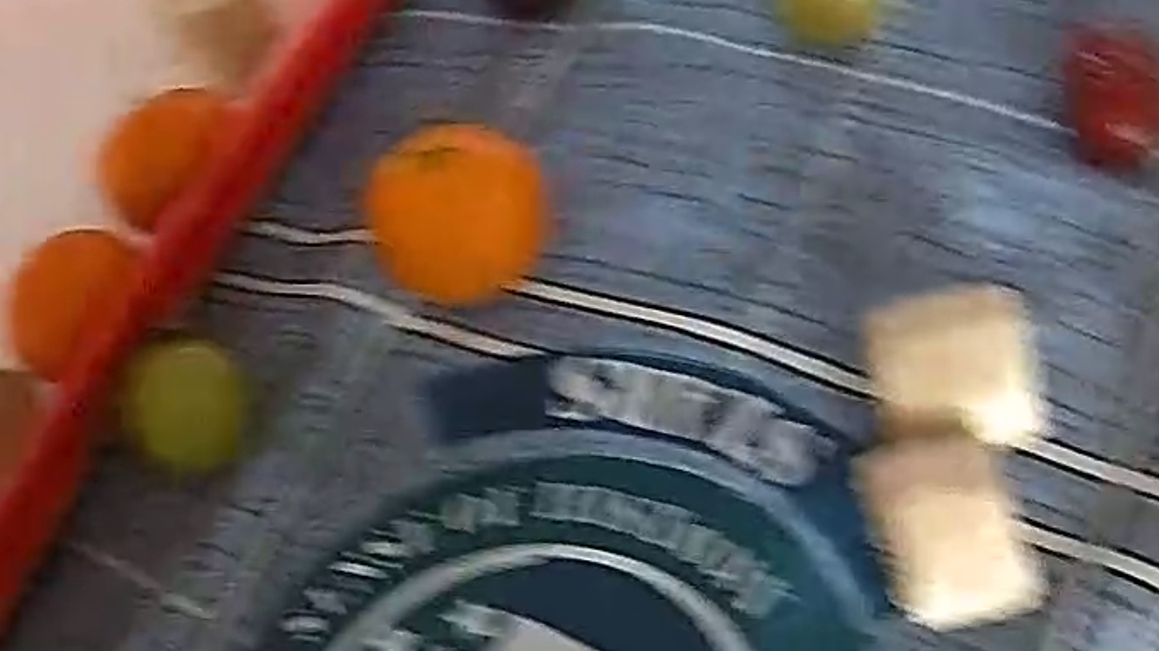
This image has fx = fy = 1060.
Splitting the image with a vertical line between the small red tomato located at 1120,113 and the green grape-like fruit located at 189,393, is the green grape-like fruit located at 189,393 in the left or right part?
Answer:
left
If a gradient fades the image to black at its bottom edge, which of the small red tomato located at 1120,113 or the green grape-like fruit located at 189,393 would be dimmed more?
Answer:
the green grape-like fruit
Which side of the frame, left or right, holds the green grape-like fruit located at 189,393?
Answer:
left
If y grows downward from the top of the photo, does the green grape-like fruit located at 189,393 have a smaller y than the small red tomato located at 1120,113?
Answer:
no
